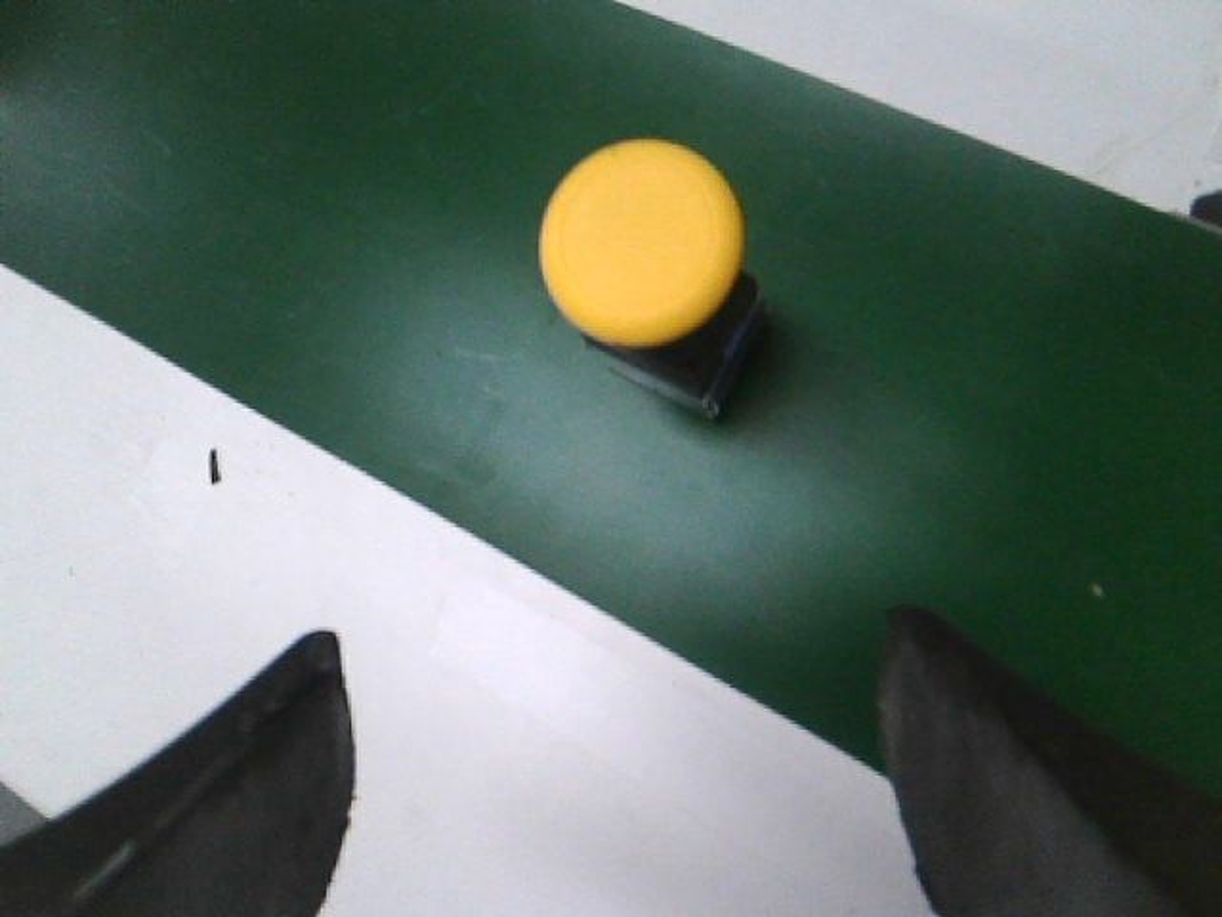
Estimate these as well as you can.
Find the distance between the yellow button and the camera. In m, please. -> About 0.155m.
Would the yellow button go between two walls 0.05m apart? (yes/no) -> Yes.
